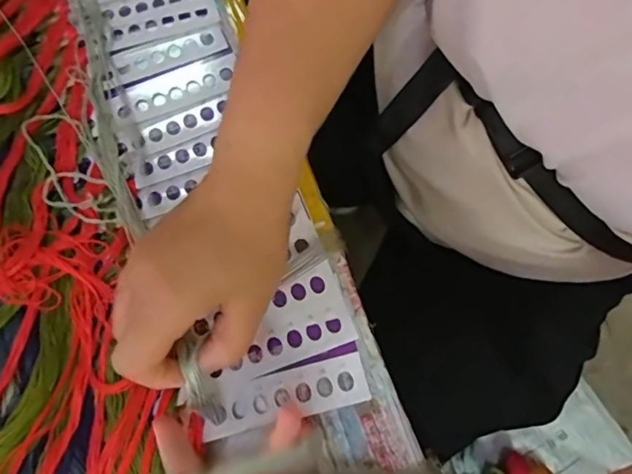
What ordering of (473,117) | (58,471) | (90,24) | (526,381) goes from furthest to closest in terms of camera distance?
(526,381)
(90,24)
(473,117)
(58,471)

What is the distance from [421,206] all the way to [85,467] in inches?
11.66

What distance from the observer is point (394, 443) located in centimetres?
31.8

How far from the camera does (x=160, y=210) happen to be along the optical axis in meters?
0.353

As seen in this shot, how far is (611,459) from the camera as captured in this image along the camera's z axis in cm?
86.8

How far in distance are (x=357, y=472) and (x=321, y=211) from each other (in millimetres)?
169

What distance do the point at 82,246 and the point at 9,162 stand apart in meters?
0.075

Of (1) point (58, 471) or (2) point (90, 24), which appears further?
(2) point (90, 24)

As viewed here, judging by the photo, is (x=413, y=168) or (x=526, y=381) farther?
(x=526, y=381)

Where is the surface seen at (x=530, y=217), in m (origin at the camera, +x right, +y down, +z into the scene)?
(0.150, -0.013, 0.354)

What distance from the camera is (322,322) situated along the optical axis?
0.335 meters

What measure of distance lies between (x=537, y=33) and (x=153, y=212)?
0.843 feet

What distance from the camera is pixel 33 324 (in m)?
0.312

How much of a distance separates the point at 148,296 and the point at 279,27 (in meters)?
0.162

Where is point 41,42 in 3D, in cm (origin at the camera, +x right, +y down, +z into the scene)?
(-20.7, -14.7, 38.3)

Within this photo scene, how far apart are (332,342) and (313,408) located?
0.140ft

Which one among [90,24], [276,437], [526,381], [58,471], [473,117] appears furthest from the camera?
[526,381]

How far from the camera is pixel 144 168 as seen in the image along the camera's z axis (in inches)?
14.18

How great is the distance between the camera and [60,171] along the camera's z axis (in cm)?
34.5

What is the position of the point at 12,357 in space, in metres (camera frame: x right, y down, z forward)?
(-0.180, 0.072, 0.301)

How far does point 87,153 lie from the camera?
365 mm

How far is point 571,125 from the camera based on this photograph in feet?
0.829
